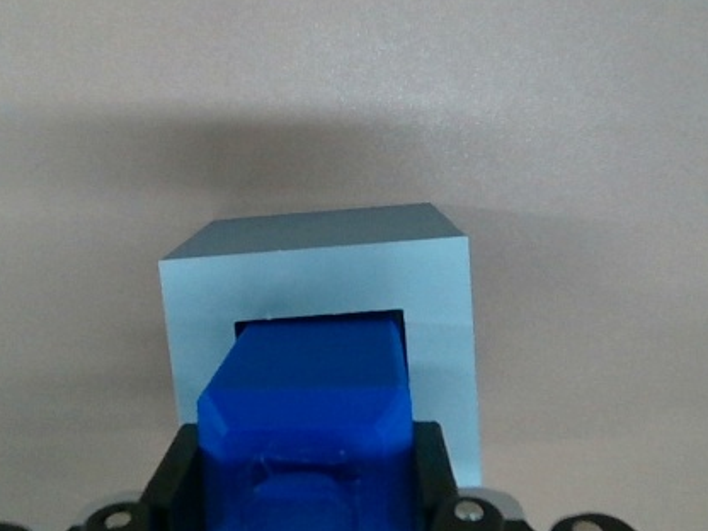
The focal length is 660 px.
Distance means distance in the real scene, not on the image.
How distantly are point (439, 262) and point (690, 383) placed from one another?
16.0 centimetres

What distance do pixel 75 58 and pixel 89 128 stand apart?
0.027 meters

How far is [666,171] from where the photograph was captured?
26.4 centimetres

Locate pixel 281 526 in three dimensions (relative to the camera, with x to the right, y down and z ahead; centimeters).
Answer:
(-1.4, 5.1, 13.2)

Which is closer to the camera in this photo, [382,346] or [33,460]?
[382,346]

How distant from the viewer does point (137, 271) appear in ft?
0.881

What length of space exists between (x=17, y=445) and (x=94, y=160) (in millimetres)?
126

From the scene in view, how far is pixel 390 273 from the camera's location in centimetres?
19.0

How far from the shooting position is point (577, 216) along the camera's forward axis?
0.875 ft

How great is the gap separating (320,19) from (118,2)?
0.079m

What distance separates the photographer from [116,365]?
277 millimetres

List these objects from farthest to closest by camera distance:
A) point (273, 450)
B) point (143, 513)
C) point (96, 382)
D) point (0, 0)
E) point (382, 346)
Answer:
point (96, 382)
point (0, 0)
point (382, 346)
point (273, 450)
point (143, 513)

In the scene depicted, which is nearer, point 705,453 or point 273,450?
point 273,450

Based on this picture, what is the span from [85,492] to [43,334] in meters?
0.071

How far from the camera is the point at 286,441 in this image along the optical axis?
0.137m

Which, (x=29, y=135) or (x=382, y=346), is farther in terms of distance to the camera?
(x=29, y=135)

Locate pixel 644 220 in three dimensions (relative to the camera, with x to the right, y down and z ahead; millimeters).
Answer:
(119, -19, 268)

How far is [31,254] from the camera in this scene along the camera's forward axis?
0.266 metres

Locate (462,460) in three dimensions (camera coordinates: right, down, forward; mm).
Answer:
(32, 57, 199)

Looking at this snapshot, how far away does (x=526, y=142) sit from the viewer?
260 millimetres

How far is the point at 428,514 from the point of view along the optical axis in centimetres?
11.5

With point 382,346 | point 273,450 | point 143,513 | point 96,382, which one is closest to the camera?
point 143,513
